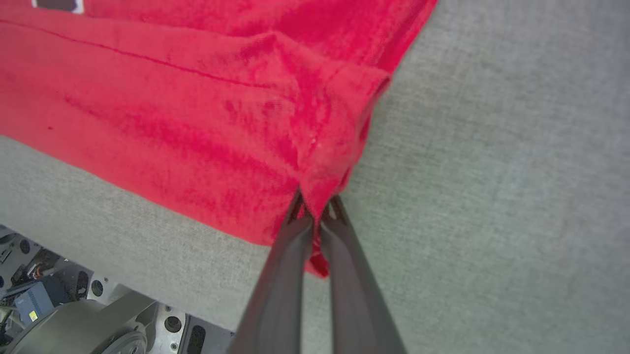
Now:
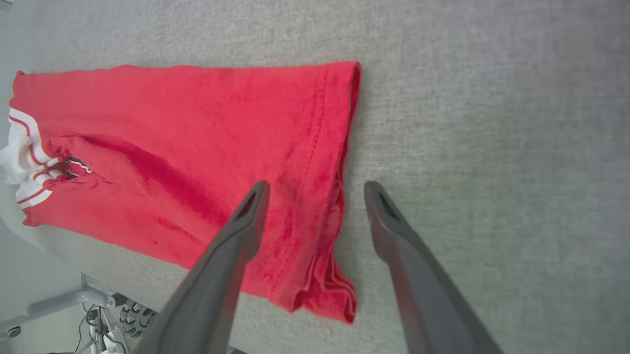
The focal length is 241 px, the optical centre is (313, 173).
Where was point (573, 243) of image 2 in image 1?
[574, 223]
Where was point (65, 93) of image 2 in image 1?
out of view
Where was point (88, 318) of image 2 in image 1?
out of view
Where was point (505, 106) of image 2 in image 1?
[569, 76]
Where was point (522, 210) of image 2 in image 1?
[547, 183]
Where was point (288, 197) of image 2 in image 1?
[297, 109]
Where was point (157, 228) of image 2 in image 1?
[58, 111]
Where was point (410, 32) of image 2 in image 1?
out of view
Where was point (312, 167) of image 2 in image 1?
[347, 76]
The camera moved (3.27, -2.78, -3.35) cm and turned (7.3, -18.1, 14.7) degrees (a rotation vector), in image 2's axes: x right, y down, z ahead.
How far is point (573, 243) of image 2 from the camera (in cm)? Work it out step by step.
Match in image 1: (574, 223)
Lens distortion: too large to triangulate
Estimated depth ≈ 8.6 cm
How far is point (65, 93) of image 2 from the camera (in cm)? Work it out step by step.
Match in image 1: out of view, so can't triangulate
Estimated depth ≈ 22.9 cm
